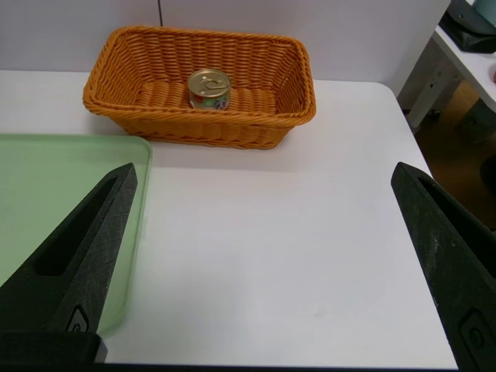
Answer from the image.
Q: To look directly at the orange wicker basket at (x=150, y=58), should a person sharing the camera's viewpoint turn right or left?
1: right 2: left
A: 2: left
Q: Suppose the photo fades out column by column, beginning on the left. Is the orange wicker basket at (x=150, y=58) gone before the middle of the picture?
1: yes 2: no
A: 1: yes
